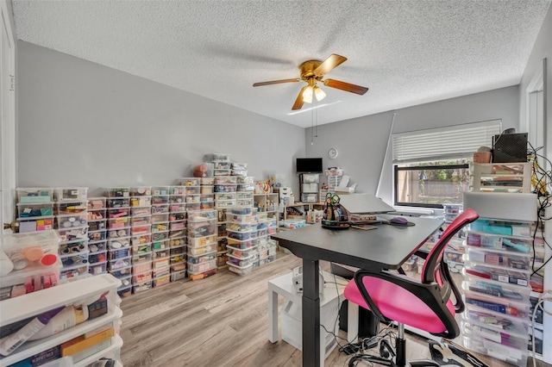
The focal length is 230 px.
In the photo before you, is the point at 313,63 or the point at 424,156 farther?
the point at 424,156

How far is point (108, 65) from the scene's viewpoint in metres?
2.65

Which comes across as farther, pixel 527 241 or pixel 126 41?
pixel 126 41

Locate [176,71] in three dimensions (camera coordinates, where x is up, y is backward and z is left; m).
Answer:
(1.35, -2.75, 1.19)

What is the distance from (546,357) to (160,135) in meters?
4.23

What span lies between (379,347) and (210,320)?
1.45 metres

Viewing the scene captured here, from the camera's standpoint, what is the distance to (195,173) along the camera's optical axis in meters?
3.50

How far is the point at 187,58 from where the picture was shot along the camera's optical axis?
8.09ft

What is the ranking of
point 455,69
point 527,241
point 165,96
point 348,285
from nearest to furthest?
point 348,285 < point 527,241 < point 455,69 < point 165,96

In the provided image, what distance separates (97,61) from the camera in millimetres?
2578

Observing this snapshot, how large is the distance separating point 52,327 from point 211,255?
8.02 ft

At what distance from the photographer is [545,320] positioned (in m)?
1.60

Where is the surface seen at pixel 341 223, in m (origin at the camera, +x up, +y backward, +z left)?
(-0.27, -1.53, -0.43)

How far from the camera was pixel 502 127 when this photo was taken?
326 cm

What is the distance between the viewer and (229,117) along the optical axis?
155 inches

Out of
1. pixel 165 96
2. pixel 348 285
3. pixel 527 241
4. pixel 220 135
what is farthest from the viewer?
pixel 220 135

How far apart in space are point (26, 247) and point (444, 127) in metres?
4.78

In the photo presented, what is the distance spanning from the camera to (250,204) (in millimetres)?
3852

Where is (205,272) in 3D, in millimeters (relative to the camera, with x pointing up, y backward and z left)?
(-1209, -3119, 952)

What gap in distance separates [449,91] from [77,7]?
4.35 meters

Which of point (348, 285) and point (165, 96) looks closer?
point (348, 285)

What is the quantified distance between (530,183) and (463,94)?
2420mm

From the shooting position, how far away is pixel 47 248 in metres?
1.07
